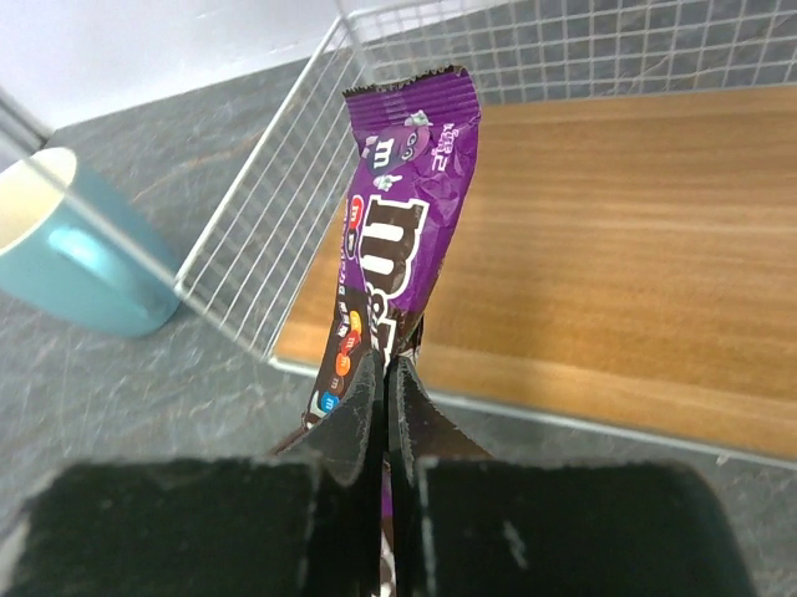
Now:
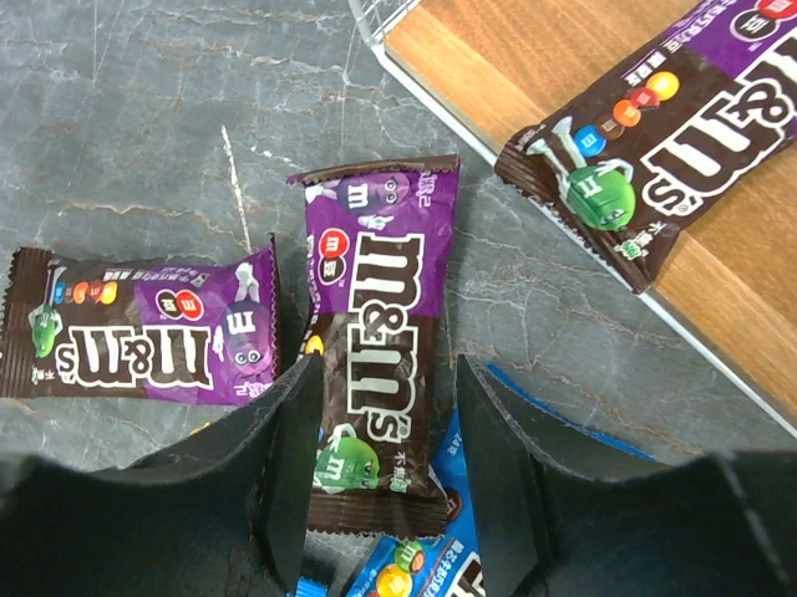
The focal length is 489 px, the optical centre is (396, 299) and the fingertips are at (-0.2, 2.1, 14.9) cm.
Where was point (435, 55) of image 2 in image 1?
[309, 344]
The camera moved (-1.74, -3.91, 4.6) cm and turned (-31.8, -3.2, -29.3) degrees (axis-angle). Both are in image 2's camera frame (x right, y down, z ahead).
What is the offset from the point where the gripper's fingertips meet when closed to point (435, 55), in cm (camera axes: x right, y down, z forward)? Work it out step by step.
Same point in image 1: (309, 344)
Lens distortion: small
With the camera's turn undone = (309, 344) rotated by (31.8, 3.2, 29.3) degrees = (390, 18)
Parallax in x = 390 - 435 = -45 px
Pixels from centre = 390 - 396 = -6 px
Depth = (focal length × move right - pixels from centre × move ahead) / parallax = (489 × (-1.74) - (-6) × 4.6) / (-45) = (-850.86 - (-27.6)) / (-45) = -823.26 / (-45) = 18.3 cm
Right of the camera ≈ 1.5 cm
Down from the camera ≈ -9.3 cm
Offset = (right, down, depth) - fingertips = (1.5, -9.3, 18.3) - (-0.2, 2.1, 14.9) = (1.7, -11.4, 3.4) cm
Between the fingers? no
